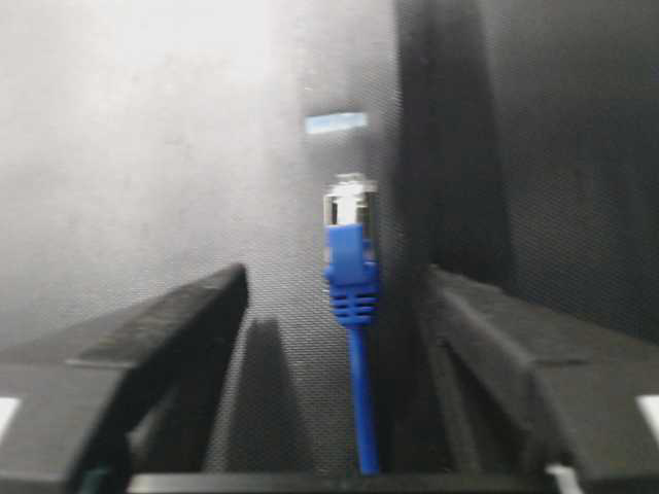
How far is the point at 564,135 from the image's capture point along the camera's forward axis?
17.7 centimetres

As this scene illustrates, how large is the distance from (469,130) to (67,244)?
0.387 ft

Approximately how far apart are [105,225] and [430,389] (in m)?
0.103

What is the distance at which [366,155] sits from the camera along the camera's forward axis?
185 millimetres

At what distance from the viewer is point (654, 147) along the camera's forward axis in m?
0.172

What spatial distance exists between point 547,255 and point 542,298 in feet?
0.036

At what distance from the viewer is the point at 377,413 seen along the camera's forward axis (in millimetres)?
161

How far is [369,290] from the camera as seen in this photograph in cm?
15.4

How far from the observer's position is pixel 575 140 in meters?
0.176

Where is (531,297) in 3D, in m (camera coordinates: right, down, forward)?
(0.051, 0.010, 0.164)

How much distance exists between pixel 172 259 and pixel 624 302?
0.117m

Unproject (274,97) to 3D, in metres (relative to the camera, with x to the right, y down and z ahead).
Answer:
(-0.015, -0.047, 0.197)

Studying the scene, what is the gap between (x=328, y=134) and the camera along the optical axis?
0.190m

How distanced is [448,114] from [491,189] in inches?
1.01

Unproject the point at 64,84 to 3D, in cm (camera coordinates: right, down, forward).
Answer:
(-8.3, -5.5, 21.4)

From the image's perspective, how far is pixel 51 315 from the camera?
187mm

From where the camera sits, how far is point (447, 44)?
193 mm
